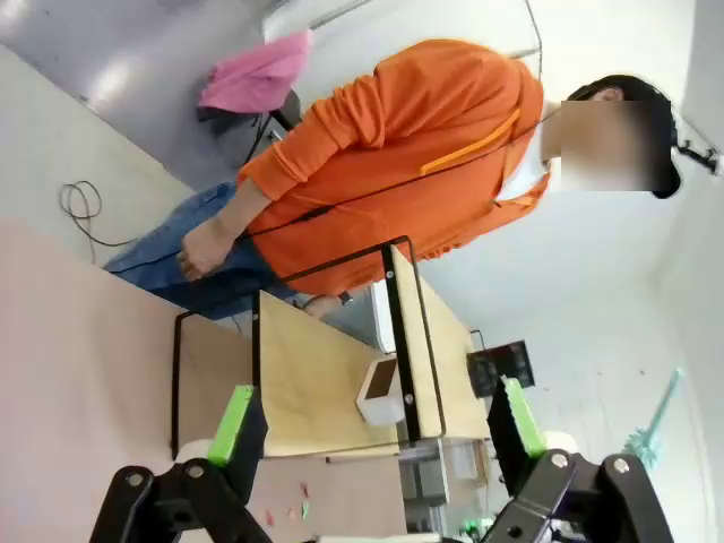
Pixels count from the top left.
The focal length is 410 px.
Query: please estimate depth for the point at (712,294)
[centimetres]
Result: Around 253.0 cm
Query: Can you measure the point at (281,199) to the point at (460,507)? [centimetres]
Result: Around 200.4 cm
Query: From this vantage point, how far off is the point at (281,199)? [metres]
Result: Around 0.689 m
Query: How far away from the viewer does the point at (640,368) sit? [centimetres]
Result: Around 337.2 cm
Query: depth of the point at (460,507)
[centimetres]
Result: Around 200.3 cm
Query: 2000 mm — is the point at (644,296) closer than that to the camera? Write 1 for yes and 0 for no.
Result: 0
